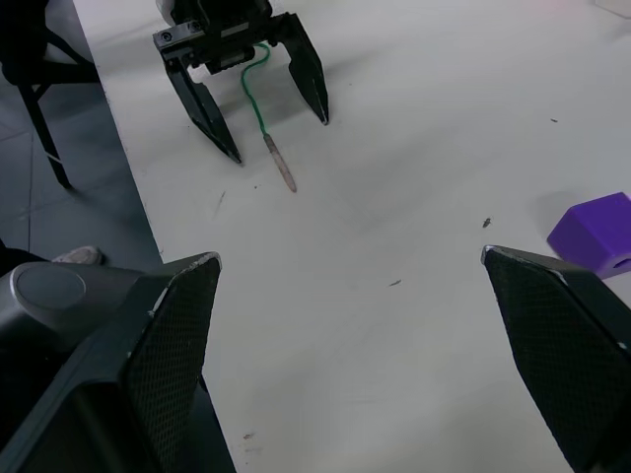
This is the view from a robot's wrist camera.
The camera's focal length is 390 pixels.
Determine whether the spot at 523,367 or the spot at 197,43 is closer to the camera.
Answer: spot at 523,367
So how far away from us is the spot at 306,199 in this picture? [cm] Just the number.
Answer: 22.9
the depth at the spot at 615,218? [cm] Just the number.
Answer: 17.2
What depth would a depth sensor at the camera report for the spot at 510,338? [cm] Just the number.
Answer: 9.5
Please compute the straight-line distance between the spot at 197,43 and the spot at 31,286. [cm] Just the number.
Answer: 25.3
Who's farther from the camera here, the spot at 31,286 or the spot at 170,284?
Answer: spot at 31,286
